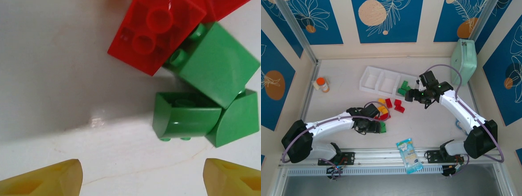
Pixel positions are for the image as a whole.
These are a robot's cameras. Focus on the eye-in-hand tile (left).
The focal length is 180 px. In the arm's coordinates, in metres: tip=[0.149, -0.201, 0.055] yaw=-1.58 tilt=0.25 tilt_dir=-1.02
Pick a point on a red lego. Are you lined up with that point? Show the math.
Red lego: at (157, 30)
Going straight down, the gripper lands at: (130, 133)
Offset right in the image ≈ 0.013 m
Offset up in the image ≈ 0.069 m
Image right, in the arm's axes = (cos(yaw), sin(yaw)) = (cos(-1.58), sin(-1.58)) = (-0.009, -1.000)
Image up, in the arm's axes = (-sin(yaw), cos(yaw)) = (1.000, -0.009)
Move = offset right × image right + offset up × image up = 0.013 × (-0.009, -1.000) + 0.069 × (1.000, -0.009) = (0.069, -0.014) m
Target = tip + move = (0.149, -0.201) + (0.069, -0.014) = (0.218, -0.215) m
Distance to move = √(0.069² + (-0.014)²) = 0.070 m
Lined up (within 0.02 m)? 0.070 ≥ 0.02, so no
